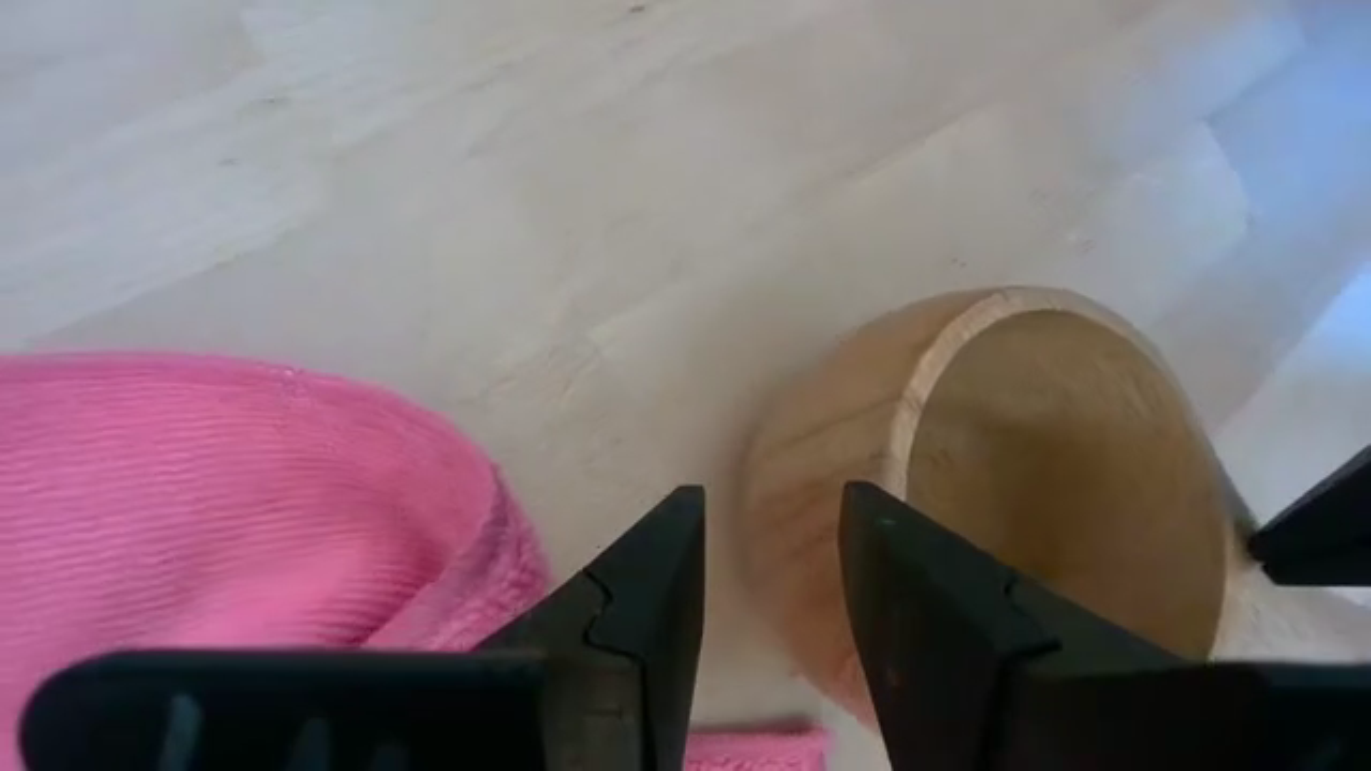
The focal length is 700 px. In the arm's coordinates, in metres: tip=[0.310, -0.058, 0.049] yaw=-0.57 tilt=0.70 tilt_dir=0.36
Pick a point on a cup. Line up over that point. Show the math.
Cup: pixel (1007, 472)
Where the gripper would land: (639, 519)
Offset right in the image: about 0.093 m
Offset up in the image: about 0.012 m
Image right, in the arm's axes = (cos(yaw), sin(yaw)) = (cos(-0.57), sin(-0.57)) = (0.842, -0.540)
Image up, in the arm's axes = (-sin(yaw), cos(yaw)) = (0.540, 0.842)
Move = offset right * image right + offset up * image up = 0.093 * (0.842, -0.540) + 0.012 * (0.540, 0.842) = (0.085, -0.040) m
Target = tip + move = (0.310, -0.058) + (0.085, -0.040) = (0.395, -0.098) m
Length of the move = sqrt(0.085^2 + (-0.040)^2) = 0.094 m
Lined up before the move (within 0.02 m)? 0.094 >= 0.02, so no
